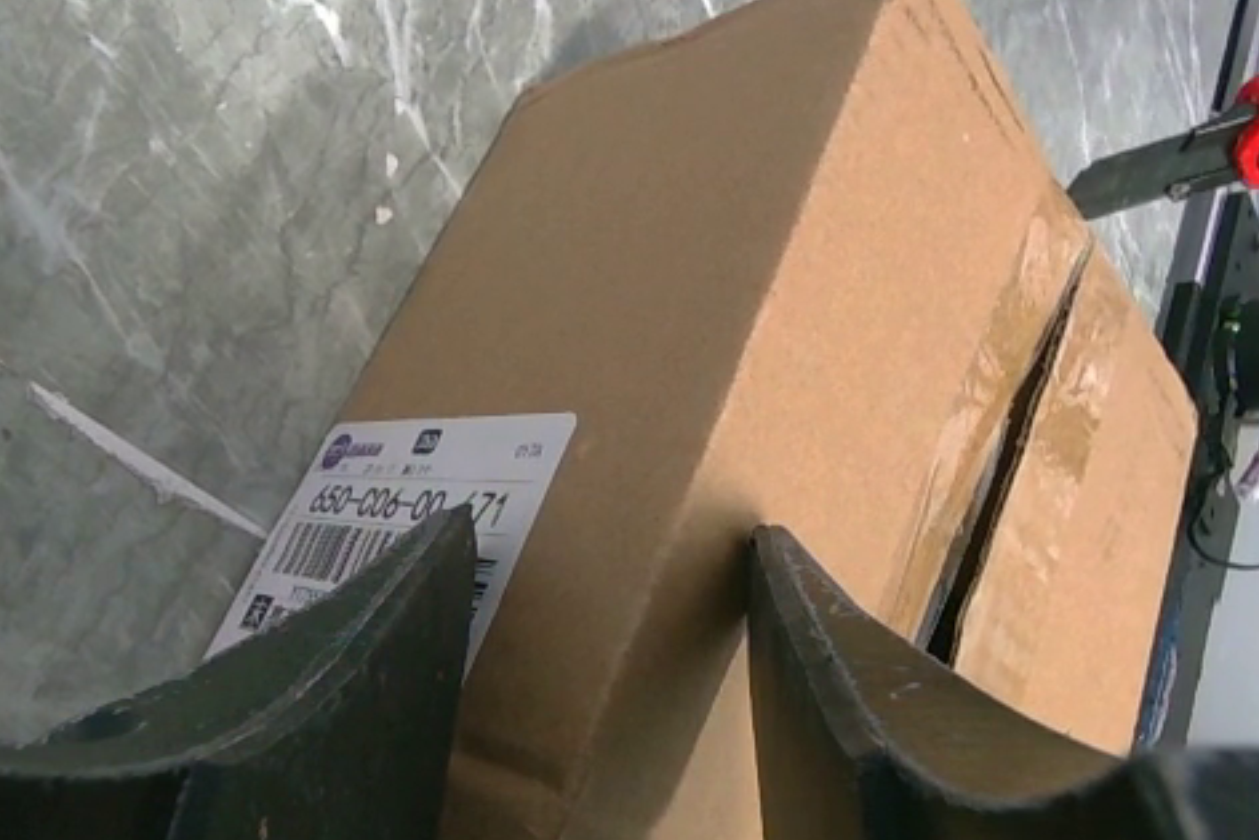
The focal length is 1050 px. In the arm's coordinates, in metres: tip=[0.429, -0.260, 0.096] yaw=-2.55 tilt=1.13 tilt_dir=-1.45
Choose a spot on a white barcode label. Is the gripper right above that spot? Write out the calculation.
White barcode label: pixel (380, 478)
Where the gripper would land: (605, 544)
Offset right in the picture ≈ -0.004 m
Offset up in the picture ≈ 0.009 m
Picture right, in the arm's axes = (cos(yaw), sin(yaw)) = (cos(-2.55), sin(-2.55)) = (-0.830, -0.558)
Picture up, in the arm's axes = (-sin(yaw), cos(yaw)) = (0.558, -0.830)
Move = offset right * picture right + offset up * picture up = -0.004 * (-0.830, -0.558) + 0.009 * (0.558, -0.830) = (0.008, -0.005) m
Goal = tip + move = (0.429, -0.260) + (0.008, -0.005) = (0.437, -0.265) m
Distance to move = sqrt(0.008^2 + (-0.005)^2) = 0.009 m
Lined up (within 0.02 m)? 0.009 < 0.02, so yes
